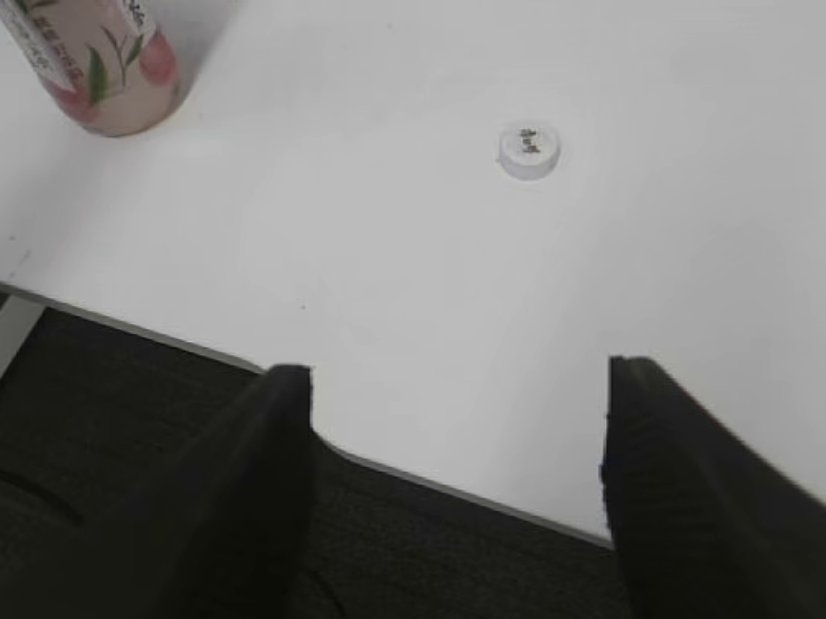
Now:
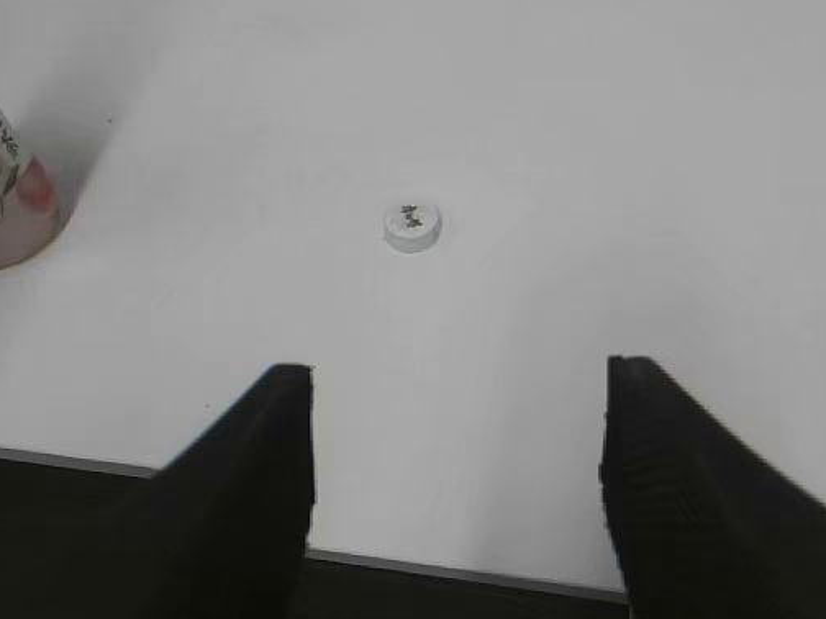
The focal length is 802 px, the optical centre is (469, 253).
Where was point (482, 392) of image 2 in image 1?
[576, 337]
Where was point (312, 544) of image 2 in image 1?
[386, 460]
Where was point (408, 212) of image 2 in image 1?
[527, 136]
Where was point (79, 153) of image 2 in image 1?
[202, 28]
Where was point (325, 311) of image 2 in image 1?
[426, 229]
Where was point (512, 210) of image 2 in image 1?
[636, 149]
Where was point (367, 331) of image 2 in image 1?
[467, 256]
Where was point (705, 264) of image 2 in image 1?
out of view
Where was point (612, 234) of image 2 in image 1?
[741, 191]
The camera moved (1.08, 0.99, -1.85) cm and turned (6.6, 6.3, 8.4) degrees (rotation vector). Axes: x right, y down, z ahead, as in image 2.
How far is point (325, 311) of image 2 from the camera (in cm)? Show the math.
Match in image 1: (426, 229)
Lens distortion: small
Corrected for the turn = (426, 229) rotated by (-6.6, -6.3, -8.4) degrees = (340, 335)
Parallax in y = 335 - 311 = 24 px
Pixels from centre = 335 - 253 = 82 px
Depth = (focal length * move down - pixels from centre * move ahead) / parallax = (802 * 0.99 - 82 * (-1.85)) / 24 = (793.98 - (-151.7)) / 24 = 945.68 / 24 = 39.4 cm
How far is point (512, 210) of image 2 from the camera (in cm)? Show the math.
Match in image 1: (636, 149)
Lens distortion: small
Corrected for the turn = (636, 149) rotated by (-6.6, -6.3, -8.4) degrees = (535, 226)
Parallax in x = 535 - 512 = 23 px
Pixels from centre = 535 - 469 = 66 px
Depth = (focal length * move right - pixels from centre * move ahead) / parallax = (802 * 1.08 - 66 * (-1.85)) / 23 = (866.16 - (-122.1)) / 23 = 988.26 / 23 = 43.0 cm
